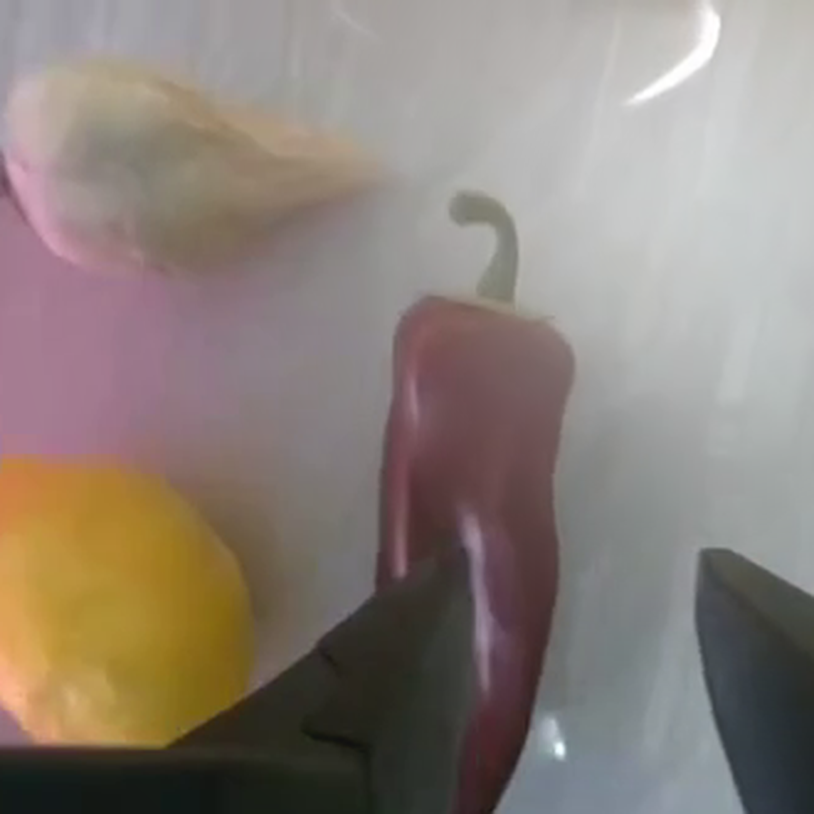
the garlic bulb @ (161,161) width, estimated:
3.2 cm.
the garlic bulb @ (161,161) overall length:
6.7 cm.
